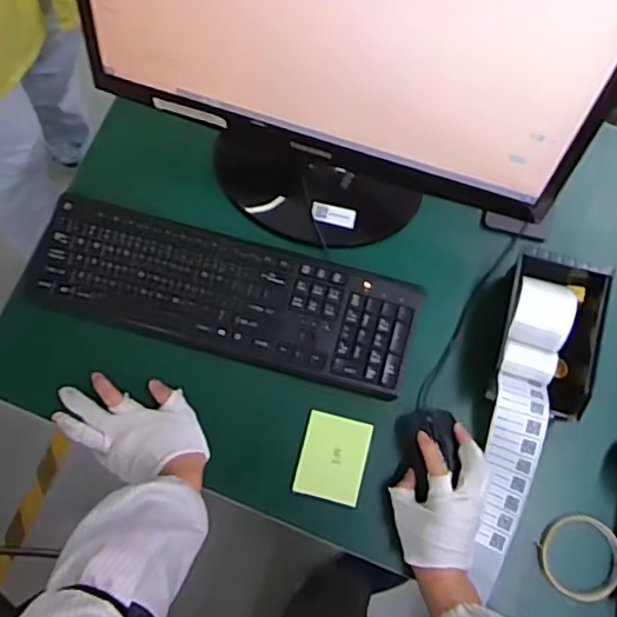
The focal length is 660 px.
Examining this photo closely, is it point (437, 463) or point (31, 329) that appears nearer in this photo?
point (437, 463)

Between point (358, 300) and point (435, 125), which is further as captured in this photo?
point (358, 300)

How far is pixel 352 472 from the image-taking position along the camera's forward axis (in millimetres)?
738

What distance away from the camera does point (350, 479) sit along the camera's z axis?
2.414ft

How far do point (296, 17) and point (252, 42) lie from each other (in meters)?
0.053

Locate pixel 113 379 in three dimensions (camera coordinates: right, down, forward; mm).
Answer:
(-224, 82, 760)

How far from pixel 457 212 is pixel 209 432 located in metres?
0.402

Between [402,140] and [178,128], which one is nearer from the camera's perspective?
[402,140]

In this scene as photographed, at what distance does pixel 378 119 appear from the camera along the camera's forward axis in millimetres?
706

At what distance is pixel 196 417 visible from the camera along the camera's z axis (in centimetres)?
74.1

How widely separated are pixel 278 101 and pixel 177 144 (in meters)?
0.176

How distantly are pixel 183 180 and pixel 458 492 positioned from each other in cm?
49.3

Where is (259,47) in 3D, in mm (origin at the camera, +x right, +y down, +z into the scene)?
(-50, -268, 679)

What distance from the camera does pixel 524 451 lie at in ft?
2.322

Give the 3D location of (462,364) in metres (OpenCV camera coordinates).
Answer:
(0.184, 0.067, 0.789)

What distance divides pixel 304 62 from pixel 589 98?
281 millimetres

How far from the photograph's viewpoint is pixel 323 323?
30.04 inches

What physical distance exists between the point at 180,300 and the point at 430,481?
34.7 centimetres

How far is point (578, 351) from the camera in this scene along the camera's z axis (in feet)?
2.528

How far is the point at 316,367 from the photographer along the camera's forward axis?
2.493 feet

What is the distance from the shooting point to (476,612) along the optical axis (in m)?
0.611
